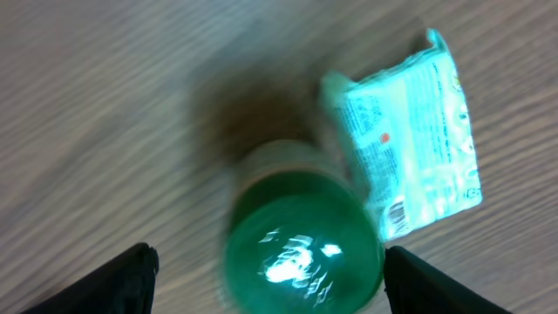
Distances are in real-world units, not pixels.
The estimated distance from the spot at 162,22 to the spot at 108,201 is 0.119 meters.
From where the picture was taken, the spot at 357,290 is about 0.101 meters away.
The spot at 322,20 and the spot at 357,290 are 0.140 meters apart.
Measured point to point, the spot at 404,231 and the spot at 112,58 are 0.203 meters apart.
The difference in camera distance, the spot at 108,201 minus the spot at 162,22, is 0.028 meters.
As far as I can tell, the spot at 112,58 is 0.161 meters from the camera.
Along the camera's viewing axis, the spot at 322,20 is 0.162 meters out.
